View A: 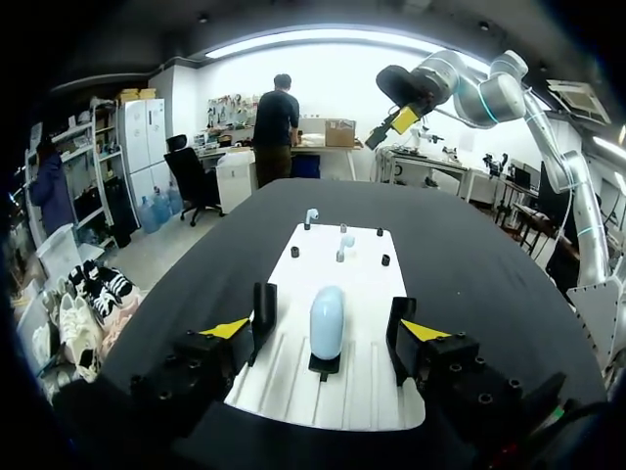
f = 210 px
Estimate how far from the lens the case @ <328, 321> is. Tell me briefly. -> Roughly 0.12 m.
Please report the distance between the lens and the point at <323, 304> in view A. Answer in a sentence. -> It's 0.13 m away.
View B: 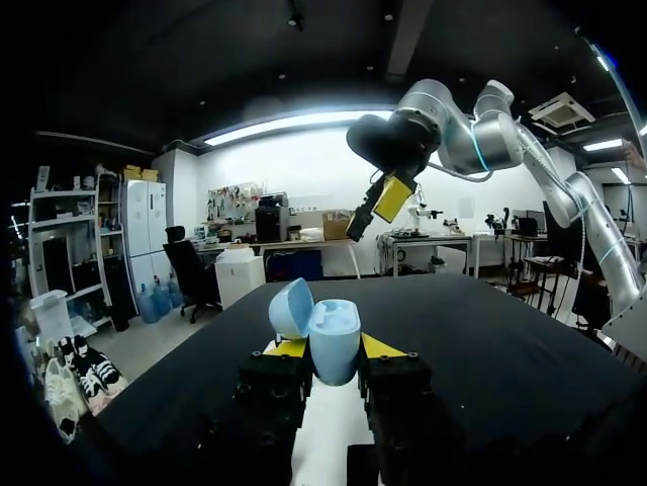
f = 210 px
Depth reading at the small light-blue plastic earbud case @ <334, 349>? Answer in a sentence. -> I'd say 0.09 m.
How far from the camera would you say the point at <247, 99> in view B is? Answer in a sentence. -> The point at <247, 99> in view B sits about 2.44 m away.
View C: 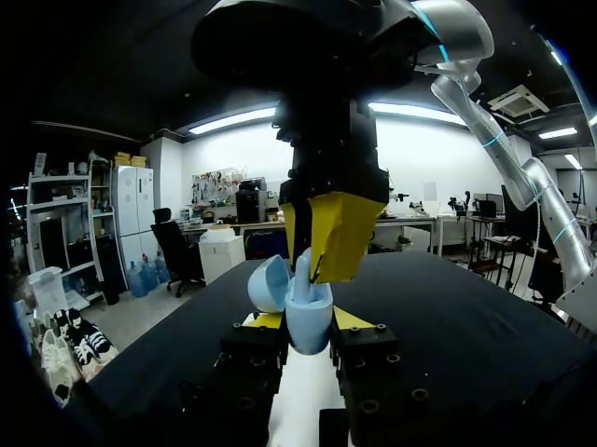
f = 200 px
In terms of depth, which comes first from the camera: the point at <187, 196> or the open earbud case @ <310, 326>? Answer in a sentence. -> The open earbud case @ <310, 326> is closest.
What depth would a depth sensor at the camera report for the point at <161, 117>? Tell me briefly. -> 2.41 m, roughly.
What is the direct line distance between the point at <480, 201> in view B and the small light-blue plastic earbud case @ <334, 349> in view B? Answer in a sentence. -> The distance is about 3.70 m.
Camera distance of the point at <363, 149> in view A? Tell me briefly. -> Estimated at 2.77 m.
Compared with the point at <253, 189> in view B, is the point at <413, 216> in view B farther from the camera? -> No.
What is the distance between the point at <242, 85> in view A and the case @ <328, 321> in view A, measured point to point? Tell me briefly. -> Approximately 3.70 m.
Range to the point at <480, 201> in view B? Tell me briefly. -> Depth: 2.83 m.
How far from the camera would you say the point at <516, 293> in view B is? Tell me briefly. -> About 1.96 m from the camera.
